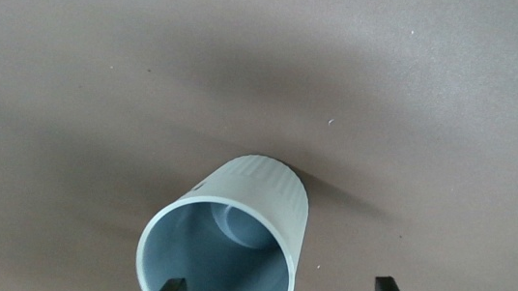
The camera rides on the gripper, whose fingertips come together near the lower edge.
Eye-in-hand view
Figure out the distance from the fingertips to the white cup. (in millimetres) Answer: 132 mm
